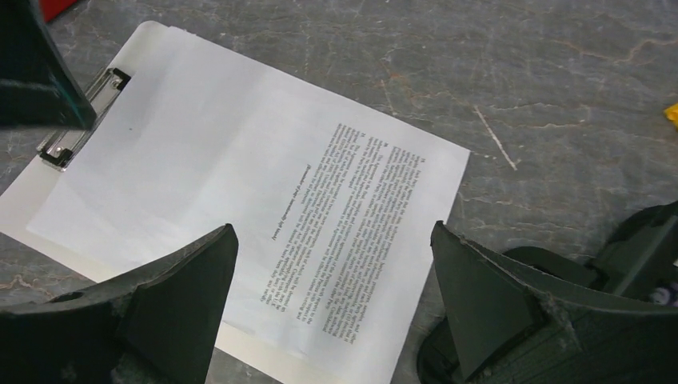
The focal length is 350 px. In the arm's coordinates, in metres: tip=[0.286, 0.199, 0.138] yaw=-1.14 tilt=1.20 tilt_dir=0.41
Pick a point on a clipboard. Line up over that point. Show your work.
Clipboard: pixel (24, 196)
Going straight down, the gripper lands at: (326, 264)
Error right in the picture: about -0.241 m
Error up in the picture: about 0.050 m
Picture right, in the arm's axes = (cos(yaw), sin(yaw)) = (cos(-1.14), sin(-1.14)) = (0.418, -0.909)
Picture up, in the arm's axes = (-sin(yaw), cos(yaw)) = (0.909, 0.418)
Move = error right * picture right + error up * picture up = -0.241 * (0.418, -0.909) + 0.050 * (0.909, 0.418) = (-0.055, 0.240) m
Target = tip + move = (0.286, 0.199) + (-0.055, 0.240) = (0.231, 0.439) m
Distance to move = sqrt((-0.055)^2 + 0.240^2) = 0.246 m
Lined up to begin with (within 0.02 m)? 0.246 >= 0.02, so no
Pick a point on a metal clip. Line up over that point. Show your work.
Metal clip: pixel (64, 142)
Going straight down, the gripper lands at: (326, 264)
Error right in the picture: about -0.221 m
Error up in the picture: about 0.097 m
Picture right, in the arm's axes = (cos(yaw), sin(yaw)) = (cos(-1.14), sin(-1.14)) = (0.418, -0.909)
Picture up, in the arm's axes = (-sin(yaw), cos(yaw)) = (0.909, 0.418)
Move = error right * picture right + error up * picture up = -0.221 * (0.418, -0.909) + 0.097 * (0.909, 0.418) = (-0.004, 0.241) m
Target = tip + move = (0.286, 0.199) + (-0.004, 0.241) = (0.282, 0.440) m
Distance to move = sqrt((-0.004)^2 + 0.241^2) = 0.241 m
Lined up to begin with (within 0.02 m)? 0.241 >= 0.02, so no
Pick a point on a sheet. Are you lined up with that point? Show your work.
Sheet: pixel (227, 144)
Going straight down, the gripper lands at: (326, 264)
Error right in the picture: about -0.086 m
Error up in the picture: about 0.099 m
Picture right, in the arm's axes = (cos(yaw), sin(yaw)) = (cos(-1.14), sin(-1.14)) = (0.418, -0.909)
Picture up, in the arm's axes = (-sin(yaw), cos(yaw)) = (0.909, 0.418)
Move = error right * picture right + error up * picture up = -0.086 * (0.418, -0.909) + 0.099 * (0.909, 0.418) = (0.054, 0.120) m
Target = tip + move = (0.286, 0.199) + (0.054, 0.120) = (0.340, 0.319) m
Distance to move = sqrt(0.054^2 + 0.120^2) = 0.132 m
Lined up (within 0.02 m)? 0.132 >= 0.02, so no
